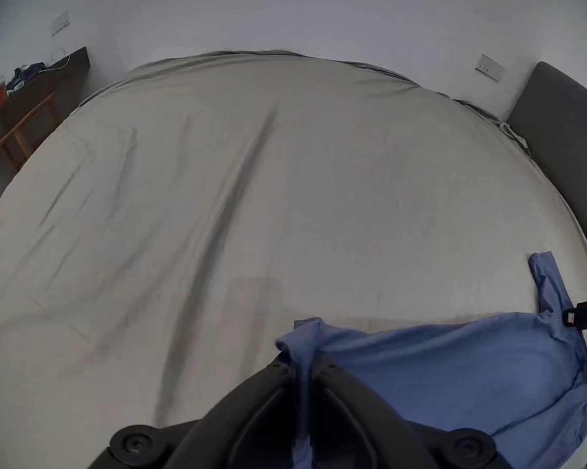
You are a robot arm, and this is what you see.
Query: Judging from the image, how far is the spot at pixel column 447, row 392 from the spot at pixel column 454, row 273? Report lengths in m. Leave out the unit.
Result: 0.158
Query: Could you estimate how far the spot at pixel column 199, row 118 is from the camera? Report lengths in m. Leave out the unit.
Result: 0.403
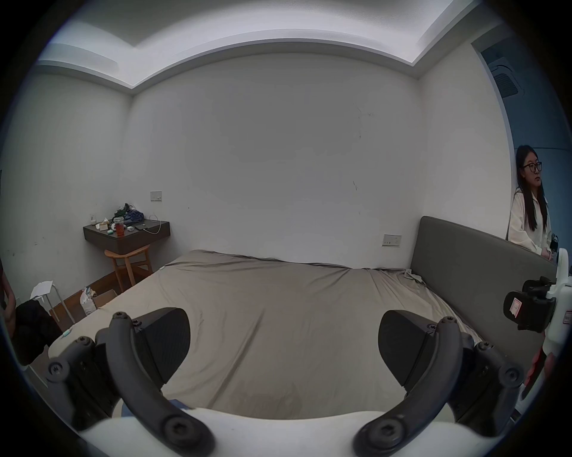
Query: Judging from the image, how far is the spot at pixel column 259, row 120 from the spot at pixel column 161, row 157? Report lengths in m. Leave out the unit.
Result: 1.012
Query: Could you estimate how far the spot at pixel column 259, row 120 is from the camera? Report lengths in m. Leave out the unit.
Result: 1.130
